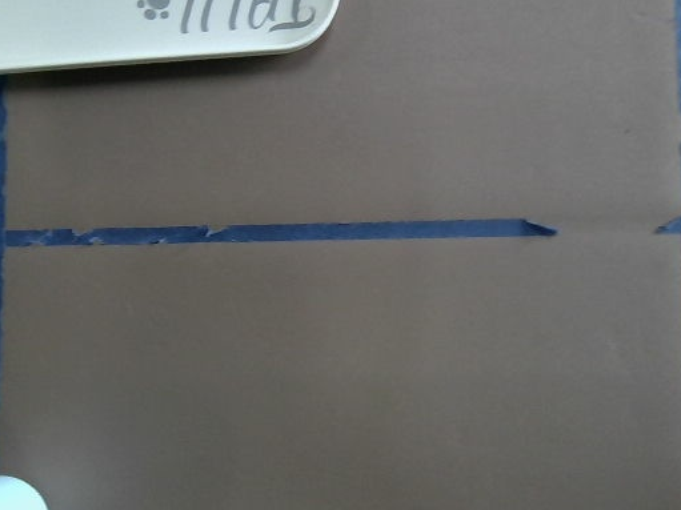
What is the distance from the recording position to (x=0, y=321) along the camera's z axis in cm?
35.3

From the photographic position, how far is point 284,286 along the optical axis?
1.149ft

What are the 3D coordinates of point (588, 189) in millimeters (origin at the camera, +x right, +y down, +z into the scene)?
(137, -36, 349)

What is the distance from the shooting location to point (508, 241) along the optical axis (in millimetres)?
349

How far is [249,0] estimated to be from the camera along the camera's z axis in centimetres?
35.8

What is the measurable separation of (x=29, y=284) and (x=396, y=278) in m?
0.21

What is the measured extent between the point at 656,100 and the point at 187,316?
0.952 feet

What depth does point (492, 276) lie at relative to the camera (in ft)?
1.14

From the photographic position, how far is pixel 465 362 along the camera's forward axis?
1.135 feet

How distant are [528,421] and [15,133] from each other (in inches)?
13.35

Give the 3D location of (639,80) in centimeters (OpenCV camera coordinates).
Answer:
(16.7, -9.8, 35.1)

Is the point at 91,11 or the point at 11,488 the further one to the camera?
the point at 91,11

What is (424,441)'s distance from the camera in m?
0.34

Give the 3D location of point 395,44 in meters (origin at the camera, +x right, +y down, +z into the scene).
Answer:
(0.031, -0.122, 0.355)

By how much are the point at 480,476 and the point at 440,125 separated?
195 mm

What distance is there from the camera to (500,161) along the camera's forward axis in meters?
0.35

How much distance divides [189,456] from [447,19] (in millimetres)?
289

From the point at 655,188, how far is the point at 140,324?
298 mm

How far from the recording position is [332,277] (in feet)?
1.15
